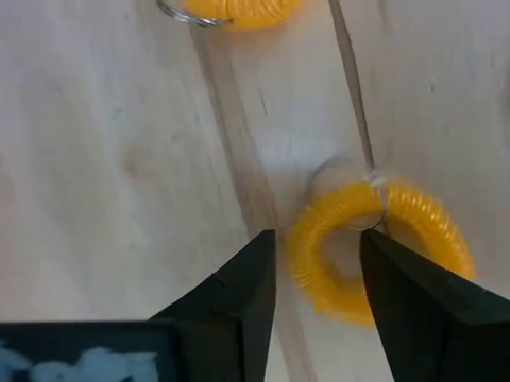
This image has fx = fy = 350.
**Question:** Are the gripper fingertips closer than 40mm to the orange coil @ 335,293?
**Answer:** Yes

